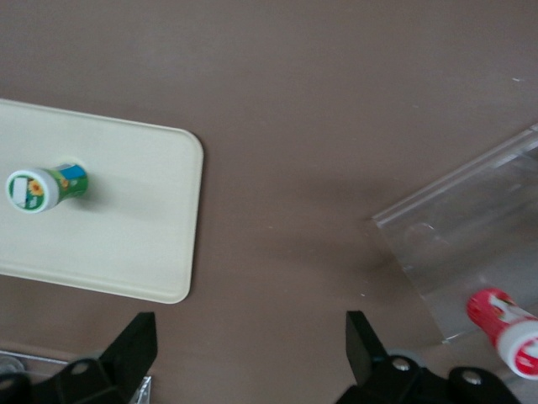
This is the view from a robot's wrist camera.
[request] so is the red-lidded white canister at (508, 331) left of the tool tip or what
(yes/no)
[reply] no
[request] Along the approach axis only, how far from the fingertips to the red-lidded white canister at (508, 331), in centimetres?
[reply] about 14.8 centimetres
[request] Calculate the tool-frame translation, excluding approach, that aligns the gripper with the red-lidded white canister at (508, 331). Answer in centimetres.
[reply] 23.8 centimetres right, then 9.1 centimetres down
